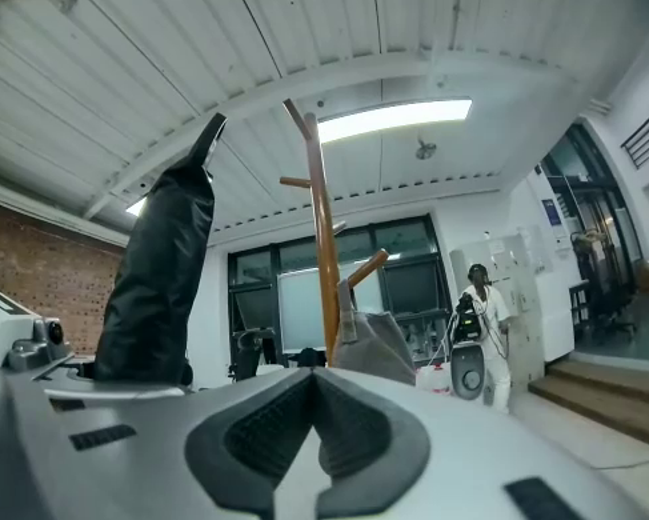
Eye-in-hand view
the spot @ column 160, row 278 further than 0.08 m from cam
(yes/no)
Answer: yes
how far away is the point at column 376, row 283 from the camera in this shot
(in m)
Answer: about 2.73 m
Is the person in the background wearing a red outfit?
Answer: No, it's white.
Depth estimate for the point at column 415, row 302, please. (in m)
Answer: about 2.61 m
What is the depth value of the rack @ column 325, row 252, in m?
Answer: about 0.29 m
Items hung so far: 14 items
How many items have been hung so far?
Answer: So far, 14 items have been hung.
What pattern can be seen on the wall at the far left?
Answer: A brick pattern
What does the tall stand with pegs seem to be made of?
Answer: It seems to be made of wood.
